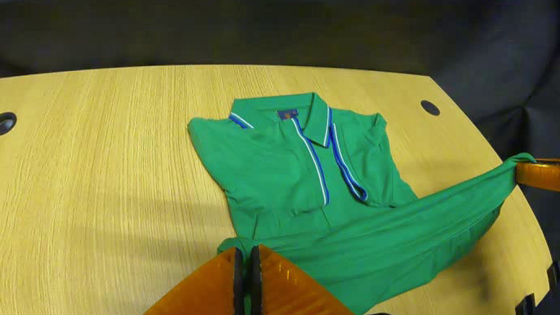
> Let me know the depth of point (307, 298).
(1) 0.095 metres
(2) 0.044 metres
1
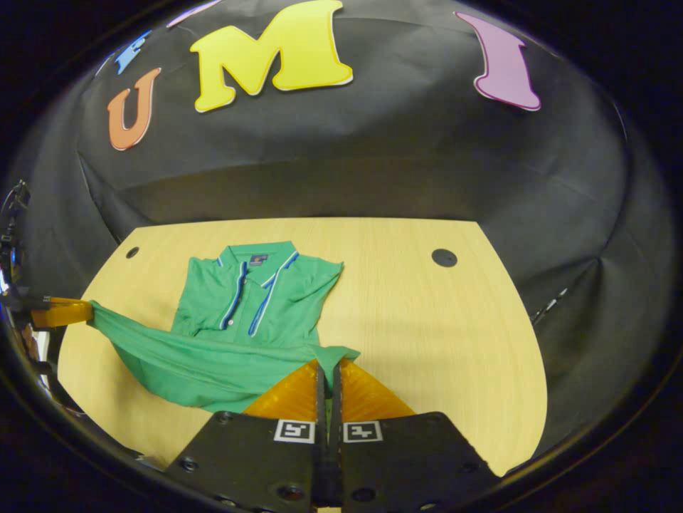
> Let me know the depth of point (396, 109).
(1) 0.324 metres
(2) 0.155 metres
1
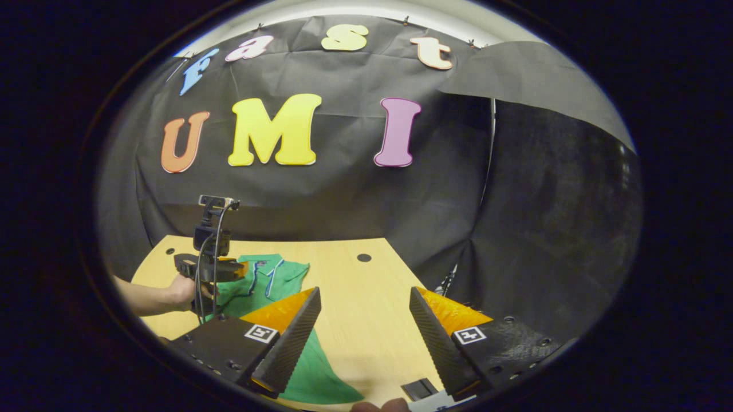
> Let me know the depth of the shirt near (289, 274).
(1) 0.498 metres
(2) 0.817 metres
1
